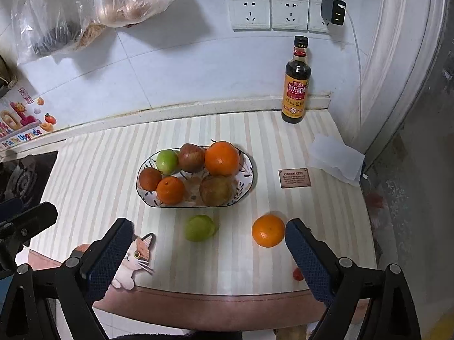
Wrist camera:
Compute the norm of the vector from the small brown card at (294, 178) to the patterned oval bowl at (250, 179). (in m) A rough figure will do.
Estimated: 0.11 m.
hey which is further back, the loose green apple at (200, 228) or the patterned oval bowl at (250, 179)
My answer is the patterned oval bowl.
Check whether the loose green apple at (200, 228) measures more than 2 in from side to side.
Yes.
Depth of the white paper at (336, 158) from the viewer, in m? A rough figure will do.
0.41 m, roughly.
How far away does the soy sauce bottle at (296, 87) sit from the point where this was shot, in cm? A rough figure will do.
The depth is 41 cm.
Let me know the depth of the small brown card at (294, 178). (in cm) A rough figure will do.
Roughly 43 cm from the viewpoint.
